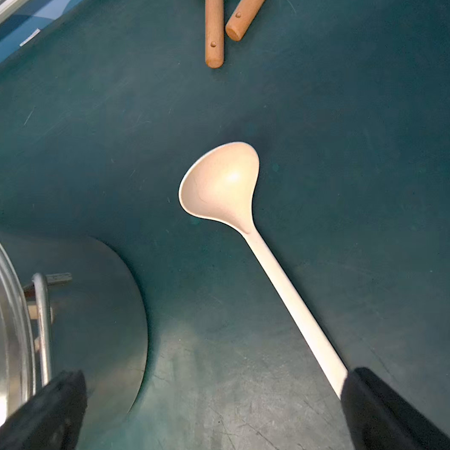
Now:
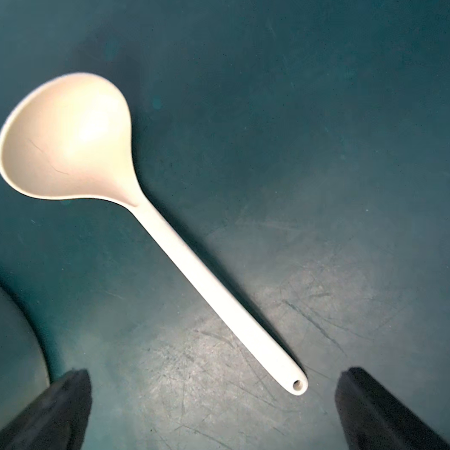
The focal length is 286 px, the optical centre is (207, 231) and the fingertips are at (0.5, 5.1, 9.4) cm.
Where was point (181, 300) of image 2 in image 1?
[267, 313]
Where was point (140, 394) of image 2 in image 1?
[216, 386]
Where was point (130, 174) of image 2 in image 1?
[248, 211]
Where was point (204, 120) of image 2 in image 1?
[308, 184]
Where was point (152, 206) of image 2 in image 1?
[260, 236]
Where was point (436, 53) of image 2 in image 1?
out of view
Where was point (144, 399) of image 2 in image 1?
[219, 391]
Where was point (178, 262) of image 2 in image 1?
[273, 279]
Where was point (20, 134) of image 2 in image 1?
[194, 173]
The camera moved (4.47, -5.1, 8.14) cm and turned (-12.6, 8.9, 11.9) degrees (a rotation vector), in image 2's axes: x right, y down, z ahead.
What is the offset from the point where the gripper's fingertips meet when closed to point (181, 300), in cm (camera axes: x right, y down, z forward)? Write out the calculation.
Same point in image 1: (267, 313)
Lens distortion: small
With the camera's turn undone = (267, 313) rotated by (12.6, -8.9, -11.9) degrees = (229, 238)
Disparity in y = 238 - 300 = -62 px
Pixels from centre = 238 - 231 = 7 px
Depth = (focal length * move down - pixels from centre * move ahead) / disparity = (286 * (-5.1) - 7 * 8.14) / (-62) = (-1458.6 - 56.98) / (-62) = -1515.58 / (-62) = 24.4 cm
Right of the camera ~ -2.1 cm
Down from the camera ~ 5.5 cm
Offset = (right, down, depth) - fingertips = (-2.1, 5.5, 24.4) - (0.5, 5.1, 9.4) = (-2.6, 0.4, 15.0) cm
Is that point where the fingertips would close? no
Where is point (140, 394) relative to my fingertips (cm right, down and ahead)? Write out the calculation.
Same point in image 1: (216, 386)
Lens distortion: small
With the camera's turn undone = (216, 386) rotated by (12.6, -8.9, -11.9) degrees = (196, 312)
Disparity in y = 312 - 394 = -82 px
Pixels from centre = 312 - 231 = 81 px
Depth = (focal length * move down - pixels from centre * move ahead) / disparity = (286 * (-5.1) - 81 * 8.14) / (-82) = (-1458.6 - 659.34) / (-82) = -2117.94 / (-82) = 25.8 cm
Right of the camera ~ -6.1 cm
Down from the camera ~ 13.7 cm
Offset = (right, down, depth) - fingertips = (-6.1, 13.7, 25.8) - (0.5, 5.1, 9.4) = (-6.6, 8.6, 16.4) cm
Is that point where the fingertips would close? no
